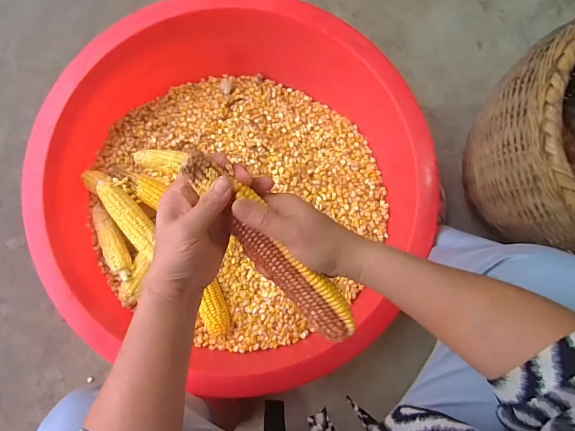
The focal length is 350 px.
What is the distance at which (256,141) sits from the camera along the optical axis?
2.391ft

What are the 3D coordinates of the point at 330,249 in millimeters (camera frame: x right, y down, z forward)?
(35, 30, 306)

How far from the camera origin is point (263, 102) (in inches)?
30.58

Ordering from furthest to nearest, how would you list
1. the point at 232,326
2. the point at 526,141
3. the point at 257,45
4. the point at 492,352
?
1. the point at 257,45
2. the point at 232,326
3. the point at 526,141
4. the point at 492,352

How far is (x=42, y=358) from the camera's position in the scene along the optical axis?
67.8cm

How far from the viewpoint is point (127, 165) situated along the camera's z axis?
70.8cm

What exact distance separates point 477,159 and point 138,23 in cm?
65.9

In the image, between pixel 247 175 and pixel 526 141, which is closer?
pixel 247 175

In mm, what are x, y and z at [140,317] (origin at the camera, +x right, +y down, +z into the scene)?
(-128, 89, 291)

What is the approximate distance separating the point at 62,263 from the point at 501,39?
1.07 metres

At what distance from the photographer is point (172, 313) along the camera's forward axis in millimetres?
293

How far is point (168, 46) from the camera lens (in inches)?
27.07

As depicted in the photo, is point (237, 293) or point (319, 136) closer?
point (237, 293)

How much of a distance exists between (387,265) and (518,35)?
89.1 centimetres

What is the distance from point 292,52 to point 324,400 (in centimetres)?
71.6

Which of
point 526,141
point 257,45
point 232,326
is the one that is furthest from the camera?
point 257,45

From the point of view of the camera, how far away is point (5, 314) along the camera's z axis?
695 mm

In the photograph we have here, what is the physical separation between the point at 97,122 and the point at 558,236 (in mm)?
813

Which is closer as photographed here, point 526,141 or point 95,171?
point 526,141

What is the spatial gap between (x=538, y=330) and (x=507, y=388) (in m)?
0.06

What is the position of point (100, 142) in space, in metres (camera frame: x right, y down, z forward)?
(-0.383, -0.147, 0.693)

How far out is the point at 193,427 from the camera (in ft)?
1.29

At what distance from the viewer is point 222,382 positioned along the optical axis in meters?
0.53
